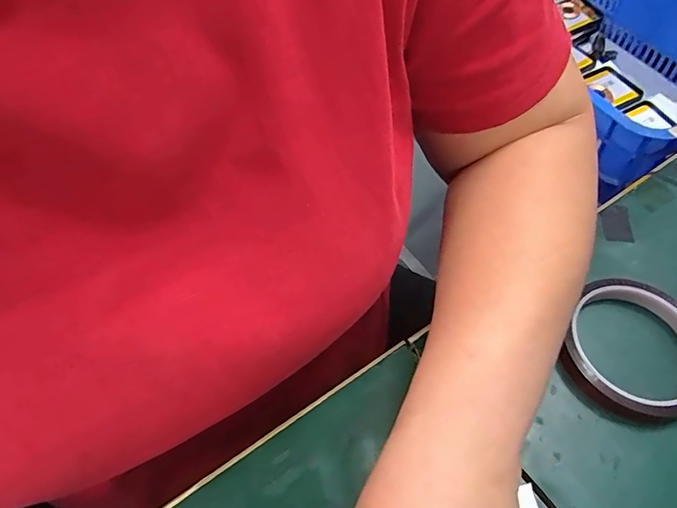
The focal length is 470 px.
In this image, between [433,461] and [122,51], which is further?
[433,461]

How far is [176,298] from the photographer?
18.5 centimetres

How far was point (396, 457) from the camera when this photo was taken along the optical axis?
0.188 metres

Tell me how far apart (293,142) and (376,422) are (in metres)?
0.176

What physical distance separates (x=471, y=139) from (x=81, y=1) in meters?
0.192

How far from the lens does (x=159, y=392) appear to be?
0.638 ft

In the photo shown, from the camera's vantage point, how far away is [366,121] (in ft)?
0.614

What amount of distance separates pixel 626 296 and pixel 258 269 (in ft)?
0.842

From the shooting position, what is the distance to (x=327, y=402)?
0.284 metres

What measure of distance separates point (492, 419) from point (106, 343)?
152 millimetres

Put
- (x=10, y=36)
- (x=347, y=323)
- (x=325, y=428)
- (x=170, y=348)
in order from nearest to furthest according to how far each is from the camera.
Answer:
(x=10, y=36) → (x=170, y=348) → (x=347, y=323) → (x=325, y=428)

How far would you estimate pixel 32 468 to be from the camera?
189 millimetres

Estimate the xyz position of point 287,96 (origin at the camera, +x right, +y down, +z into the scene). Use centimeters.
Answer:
(-1.8, -5.5, 16.7)

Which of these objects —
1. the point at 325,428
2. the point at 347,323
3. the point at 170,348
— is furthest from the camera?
the point at 325,428

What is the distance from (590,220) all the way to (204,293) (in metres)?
0.207

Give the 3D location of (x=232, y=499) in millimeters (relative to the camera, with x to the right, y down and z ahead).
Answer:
(-56, 132, 257)

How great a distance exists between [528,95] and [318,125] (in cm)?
12.7

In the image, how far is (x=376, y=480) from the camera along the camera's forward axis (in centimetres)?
18.8

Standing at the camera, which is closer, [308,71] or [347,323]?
[308,71]

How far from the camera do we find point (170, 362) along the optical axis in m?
0.192

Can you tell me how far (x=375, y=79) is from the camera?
180mm

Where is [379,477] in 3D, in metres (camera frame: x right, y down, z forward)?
(0.017, 0.090, 0.187)

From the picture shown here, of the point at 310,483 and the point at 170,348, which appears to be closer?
the point at 170,348
